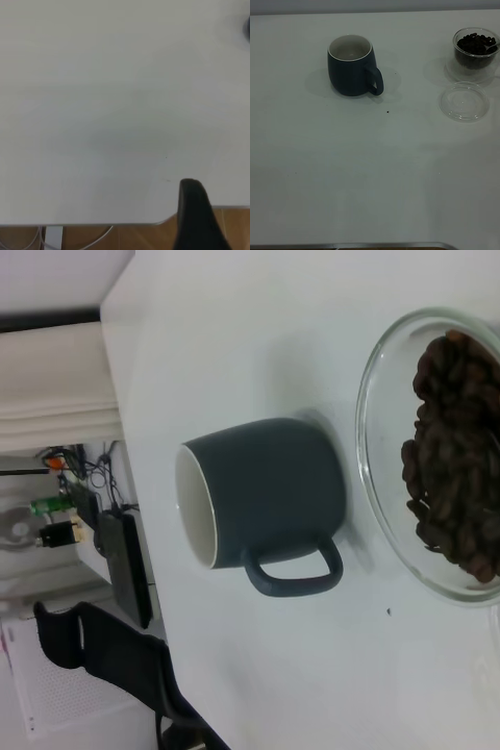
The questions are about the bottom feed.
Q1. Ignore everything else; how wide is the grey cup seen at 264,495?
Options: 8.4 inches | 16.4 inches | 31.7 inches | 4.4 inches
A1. 4.4 inches

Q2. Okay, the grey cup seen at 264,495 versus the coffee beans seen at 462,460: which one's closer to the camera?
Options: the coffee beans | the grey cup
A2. the coffee beans

